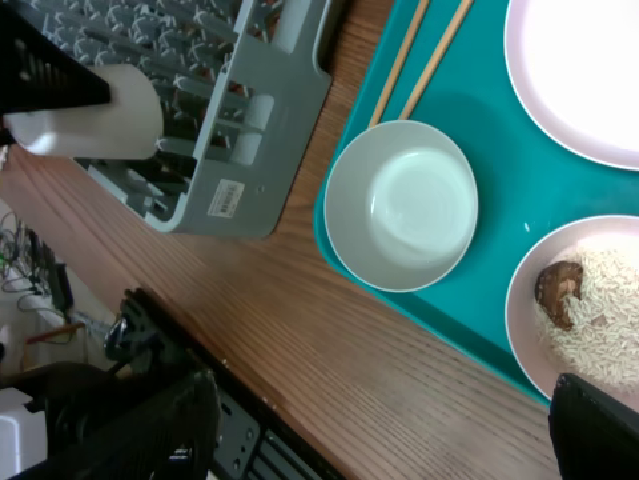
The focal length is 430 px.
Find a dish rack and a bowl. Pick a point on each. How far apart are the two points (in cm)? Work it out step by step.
Dish rack: pixel (213, 167), depth ≈ 33.2 cm
Bowl: pixel (402, 191), depth ≈ 34.6 cm
Offset across the image ≈ 14.7 cm
Depth offset = 34.6 − 33.2 = 1.4 cm
Total distance = √(offset across the image² + depth offset²) = √(14.7² + 1.4²) = 14.8 cm
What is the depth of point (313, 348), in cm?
40.2
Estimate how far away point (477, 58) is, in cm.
32.0
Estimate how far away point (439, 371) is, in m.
0.343
